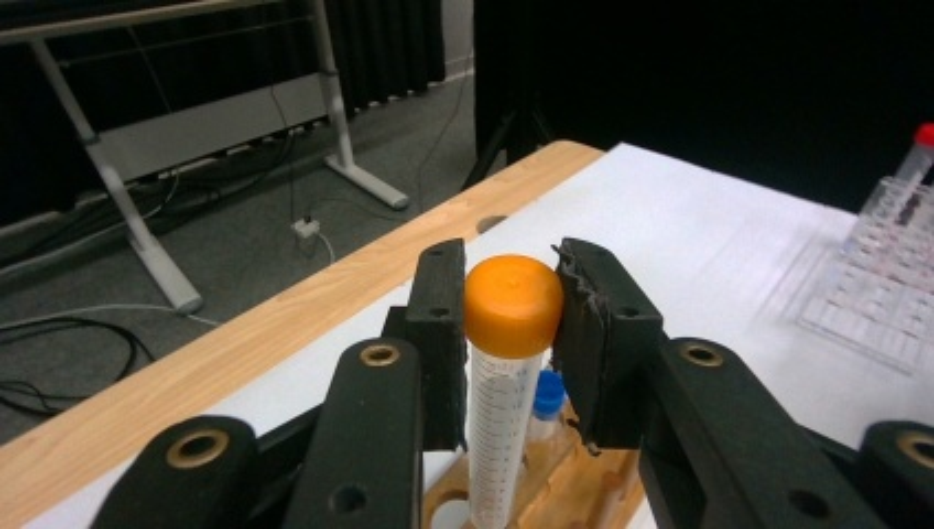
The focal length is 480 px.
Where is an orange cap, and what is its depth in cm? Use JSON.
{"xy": [514, 298], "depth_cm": 8.9}
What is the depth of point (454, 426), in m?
0.078
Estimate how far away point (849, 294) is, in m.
0.366
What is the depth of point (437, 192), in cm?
179.1
